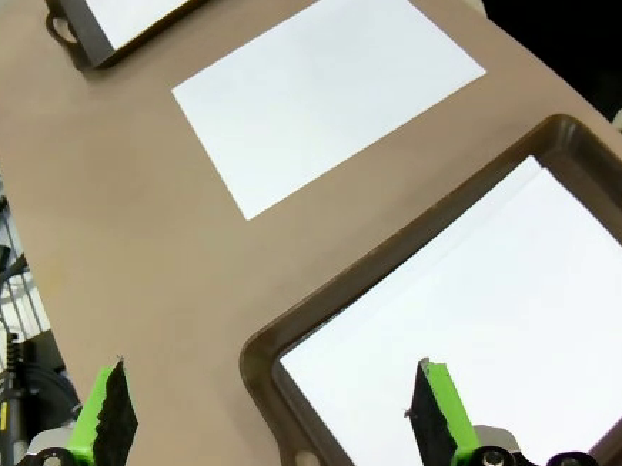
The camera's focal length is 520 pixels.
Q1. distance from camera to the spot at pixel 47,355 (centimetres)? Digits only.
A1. 63.4

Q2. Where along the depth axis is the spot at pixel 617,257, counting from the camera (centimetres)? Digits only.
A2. 38.9

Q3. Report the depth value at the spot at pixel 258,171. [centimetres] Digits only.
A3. 51.3

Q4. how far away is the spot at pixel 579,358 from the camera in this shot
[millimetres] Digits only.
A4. 370

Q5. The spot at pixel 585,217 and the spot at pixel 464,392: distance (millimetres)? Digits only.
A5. 181

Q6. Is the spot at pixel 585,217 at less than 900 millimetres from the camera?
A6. Yes.

